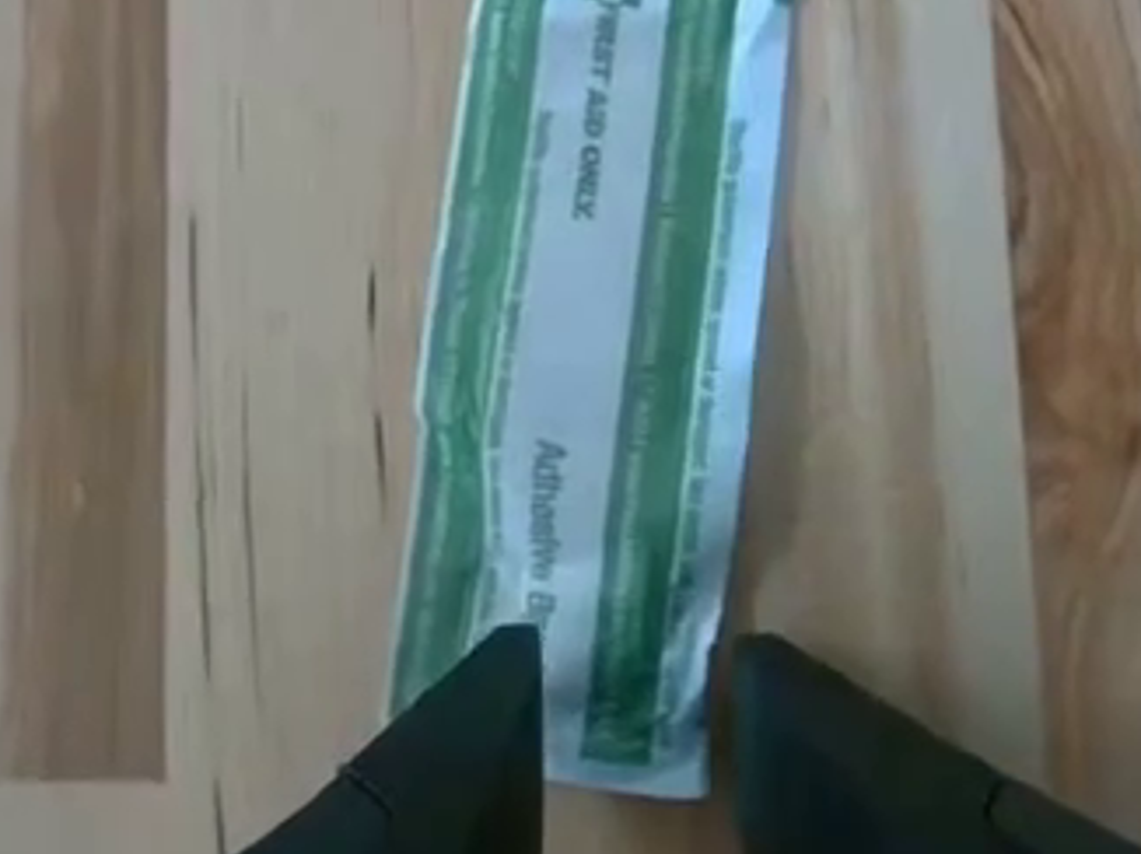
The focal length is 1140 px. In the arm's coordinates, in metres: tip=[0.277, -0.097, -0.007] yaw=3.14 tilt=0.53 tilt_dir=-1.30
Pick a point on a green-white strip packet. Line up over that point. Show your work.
Green-white strip packet: pixel (600, 246)
Where the gripper would land: (656, 693)
Offset right in the picture: about -0.004 m
Offset up in the picture: about 0.045 m
Picture right, in the arm's axes = (cos(yaw), sin(yaw)) = (cos(3.14), sin(3.14)) = (-1.000, 0.002)
Picture up, in the arm's axes = (-sin(yaw), cos(yaw)) = (-0.002, -1.000)
Move = offset right * picture right + offset up * picture up = -0.004 * (-1.000, 0.002) + 0.045 * (-0.002, -1.000) = (0.004, -0.045) m
Target = tip + move = (0.277, -0.097) + (0.004, -0.045) = (0.281, -0.142) m
Length of the move = sqrt(0.004^2 + (-0.045)^2) = 0.045 m
Already lined up (within 0.02 m)? 0.045 >= 0.02, so no
